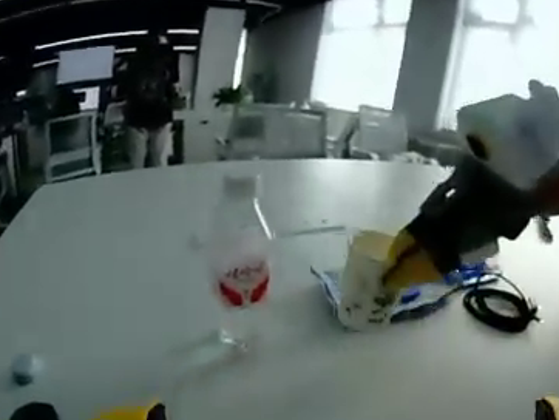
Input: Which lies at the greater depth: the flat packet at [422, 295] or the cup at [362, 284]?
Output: The flat packet.
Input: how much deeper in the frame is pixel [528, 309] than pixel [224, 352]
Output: Approximately 6.1 cm.
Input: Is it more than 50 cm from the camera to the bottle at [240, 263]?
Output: No.
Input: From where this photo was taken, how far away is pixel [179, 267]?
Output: Approximately 45.8 cm.
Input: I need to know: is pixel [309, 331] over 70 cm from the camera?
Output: No.
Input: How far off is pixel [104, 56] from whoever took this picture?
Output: Approximately 271.3 cm.
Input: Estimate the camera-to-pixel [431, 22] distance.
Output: Approximately 254.7 cm.
